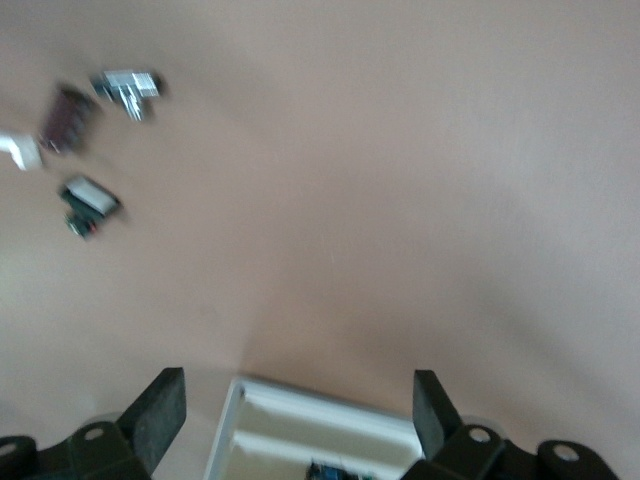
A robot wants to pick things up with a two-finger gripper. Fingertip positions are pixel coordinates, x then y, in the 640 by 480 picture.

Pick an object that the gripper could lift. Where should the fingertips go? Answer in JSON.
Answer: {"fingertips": [[125, 60], [147, 127]]}

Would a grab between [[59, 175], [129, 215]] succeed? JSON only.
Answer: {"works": true}

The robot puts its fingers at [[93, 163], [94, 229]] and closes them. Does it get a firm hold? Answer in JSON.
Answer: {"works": false, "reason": "slips"}

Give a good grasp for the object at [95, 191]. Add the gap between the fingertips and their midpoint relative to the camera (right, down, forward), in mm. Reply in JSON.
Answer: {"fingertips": [[62, 185], [123, 215]], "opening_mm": 70, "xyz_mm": [-249, -47, 418]}

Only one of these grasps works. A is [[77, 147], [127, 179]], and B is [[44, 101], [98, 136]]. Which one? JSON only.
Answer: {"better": "B", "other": "finger_hits_object"}

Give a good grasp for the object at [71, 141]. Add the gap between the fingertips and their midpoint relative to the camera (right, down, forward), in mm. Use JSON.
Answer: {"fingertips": [[48, 106], [93, 134]], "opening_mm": 48, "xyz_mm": [-250, -123, 381]}

